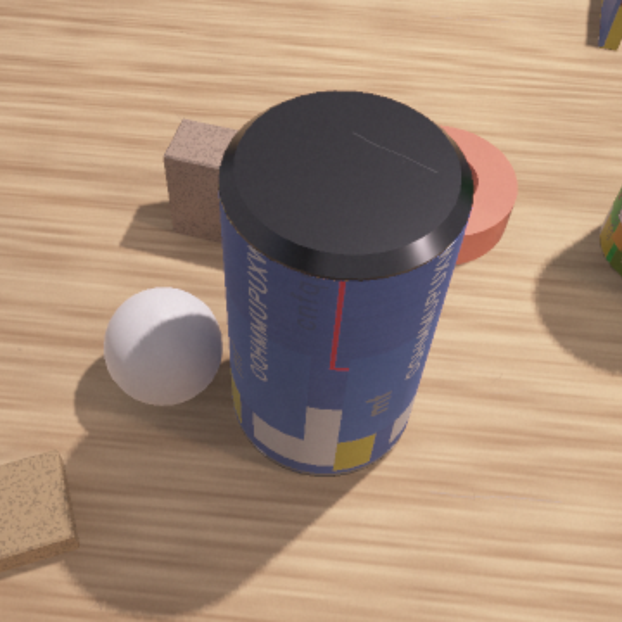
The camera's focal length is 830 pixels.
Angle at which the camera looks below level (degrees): 55
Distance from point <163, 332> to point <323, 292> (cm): 9.3
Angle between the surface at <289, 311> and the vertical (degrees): 0
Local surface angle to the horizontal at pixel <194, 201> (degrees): 90
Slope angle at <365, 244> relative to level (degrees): 0
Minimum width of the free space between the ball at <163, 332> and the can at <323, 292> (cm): 0.4
